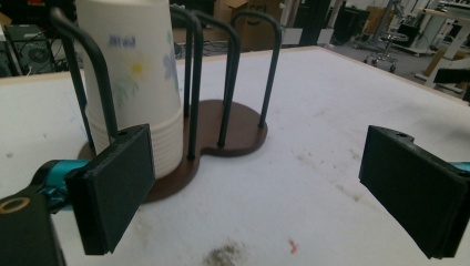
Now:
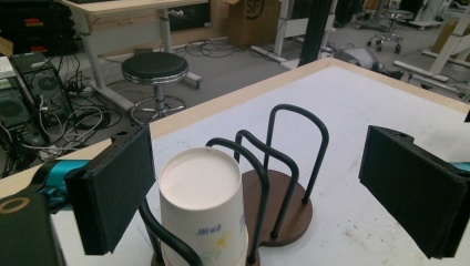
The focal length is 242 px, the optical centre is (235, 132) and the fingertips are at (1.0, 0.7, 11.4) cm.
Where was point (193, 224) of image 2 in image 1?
[104, 27]
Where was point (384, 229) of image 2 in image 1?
[338, 160]
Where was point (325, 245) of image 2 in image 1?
[274, 163]
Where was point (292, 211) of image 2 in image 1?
[245, 131]
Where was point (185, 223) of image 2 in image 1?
[95, 21]
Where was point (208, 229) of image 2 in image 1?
[121, 40]
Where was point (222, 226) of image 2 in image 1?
[136, 42]
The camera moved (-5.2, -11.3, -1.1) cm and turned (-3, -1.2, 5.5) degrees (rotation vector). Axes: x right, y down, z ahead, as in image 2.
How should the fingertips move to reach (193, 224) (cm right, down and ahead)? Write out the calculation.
Match in image 1: (104, 27)
Lens distortion: small
Without the rotation = (104, 27) rotated by (3, 1.2, -5.5) degrees = (97, 26)
Disparity in y = 26 - 224 = -198 px
Pixels from centre = 26 - 132 = -106 px
Depth = (focal length × move down - pixels from centre × move ahead) / disparity = (242 × (-11.3) - (-106) × (-1.1)) / (-198) = (-2734.6 - 116.6) / (-198) = -2851.2 / (-198) = 14.4 cm
Right of the camera = (x - centre x) × depth / focal length = (193 - 235) × 14.4 / 242 = -2.5 cm
Down from the camera = (y - centre y) × depth / focal length = (224 - 132) × 14.4 / 242 = 5.5 cm
From the fingertips = (right, down, depth) - fingertips = (-2.5, 5.5, 14.4) - (1.0, 0.7, 11.4) = (-3.5, 4.8, 3.0) cm
Would closing now pinch that exact spot? no
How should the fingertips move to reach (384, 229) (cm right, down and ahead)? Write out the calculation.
Match in image 1: (338, 160)
Lens distortion: small
Without the rotation = (338, 160) rotated by (3, 1.2, -5.5) degrees = (345, 137)
Disparity in y = 137 - 229 = -92 px
Pixels from centre = 137 - 132 = 5 px
Depth = (focal length × move down - pixels from centre × move ahead) / disparity = (242 × (-11.3) - 5 × (-1.1)) / (-92) = (-2734.6 - (-5.5)) / (-92) = -2729.1 / (-92) = 29.7 cm
Right of the camera ≈ 18.6 cm
Down from the camera ≈ 12.1 cm
From the fingertips = (right, down, depth) - fingertips = (18.6, 12.1, 29.7) - (1.0, 0.7, 11.4) = (17.6, 11.4, 18.3) cm
Would closing now pinch that exact spot? no
